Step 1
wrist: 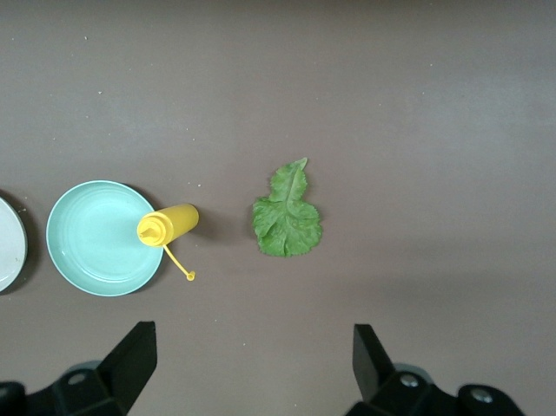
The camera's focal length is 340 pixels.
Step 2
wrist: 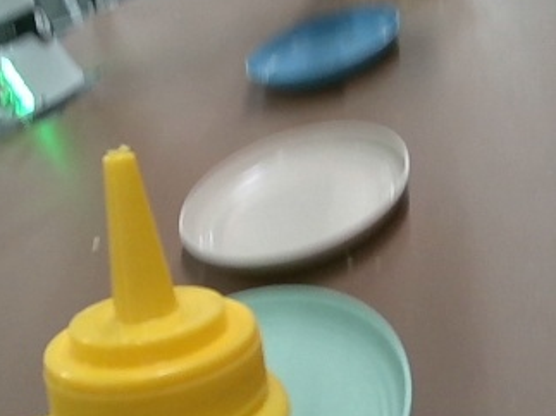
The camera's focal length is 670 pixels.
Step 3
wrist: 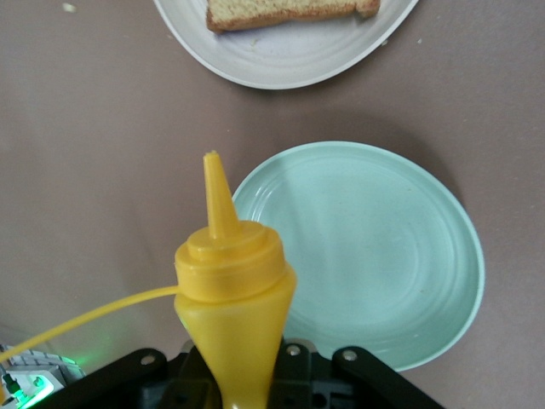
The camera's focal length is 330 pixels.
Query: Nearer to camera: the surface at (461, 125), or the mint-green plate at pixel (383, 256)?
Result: Pretty sure it's the surface at (461, 125).
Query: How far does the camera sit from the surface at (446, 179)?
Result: I'd say 22.6 cm.
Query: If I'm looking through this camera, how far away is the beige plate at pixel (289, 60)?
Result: Roughly 22.2 cm from the viewpoint.
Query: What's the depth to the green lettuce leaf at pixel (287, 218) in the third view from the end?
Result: 56.3 cm, roughly.
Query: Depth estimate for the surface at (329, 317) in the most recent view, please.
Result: 29.8 cm from the camera.
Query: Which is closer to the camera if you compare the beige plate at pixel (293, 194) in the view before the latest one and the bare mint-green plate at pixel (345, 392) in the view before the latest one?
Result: the bare mint-green plate
